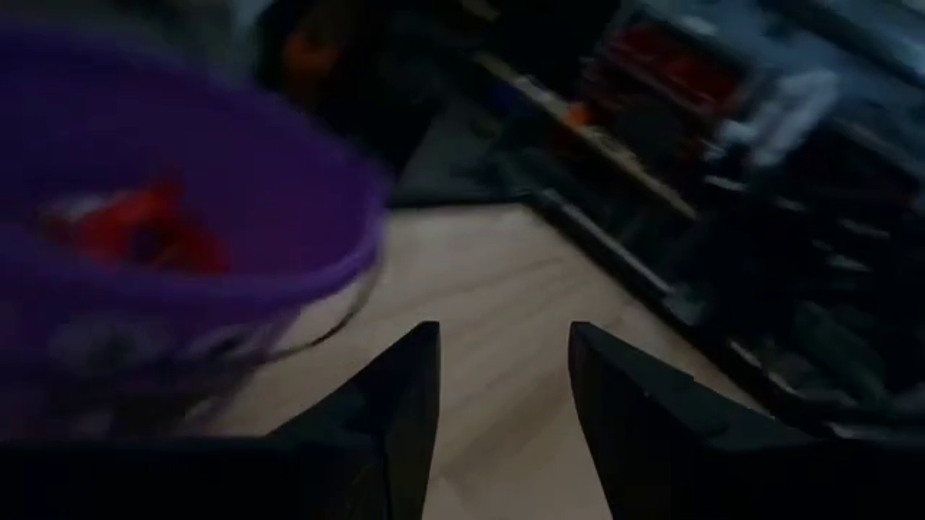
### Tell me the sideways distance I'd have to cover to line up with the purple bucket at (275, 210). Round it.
4 in left or so.

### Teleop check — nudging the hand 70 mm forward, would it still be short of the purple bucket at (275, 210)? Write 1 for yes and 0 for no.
1

